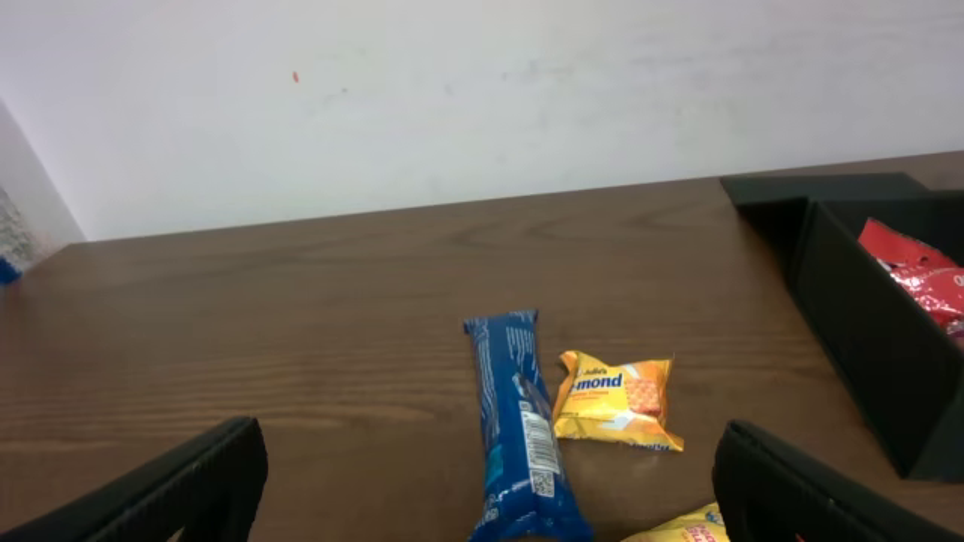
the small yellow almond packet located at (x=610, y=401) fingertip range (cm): 20.1
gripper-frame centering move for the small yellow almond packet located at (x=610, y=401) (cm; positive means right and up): 7.2, -11.6
